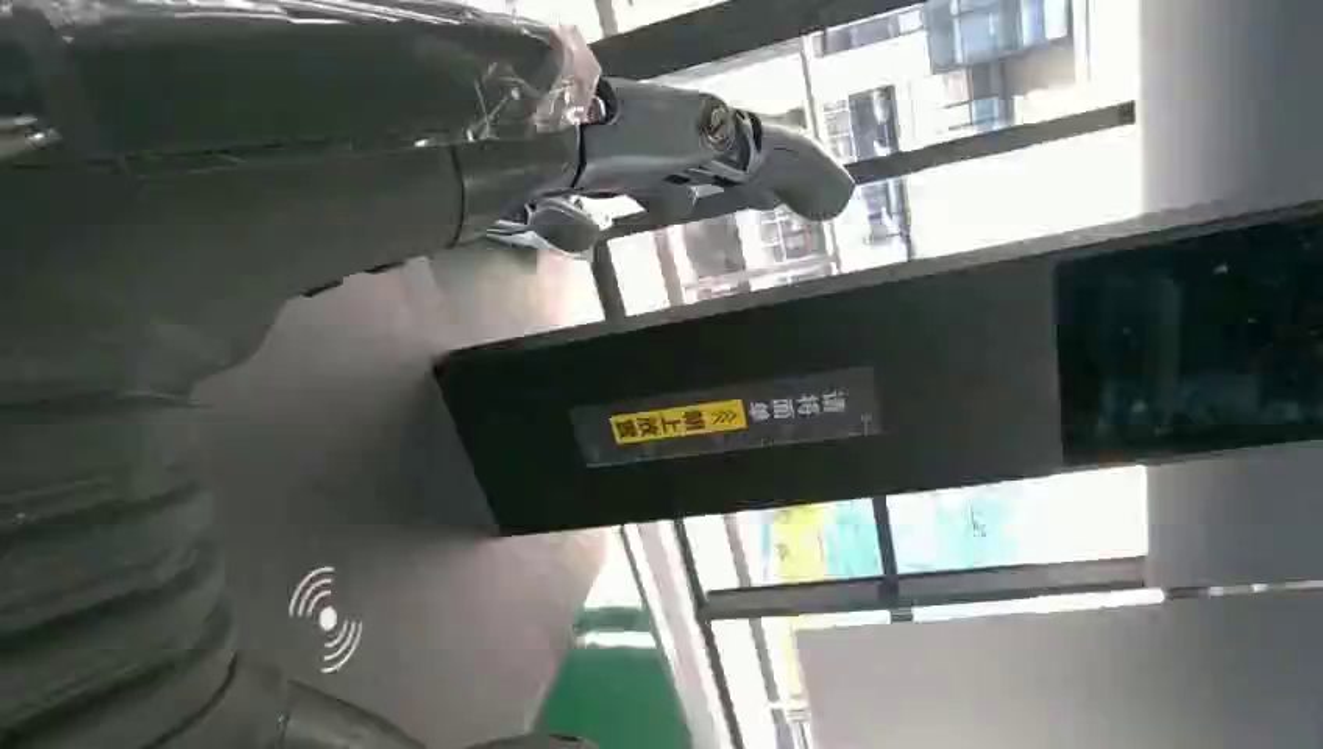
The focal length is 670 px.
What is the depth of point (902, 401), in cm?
42.6
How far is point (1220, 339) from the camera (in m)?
0.373
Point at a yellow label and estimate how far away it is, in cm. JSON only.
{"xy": [713, 417], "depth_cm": 45.8}
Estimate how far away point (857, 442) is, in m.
0.444
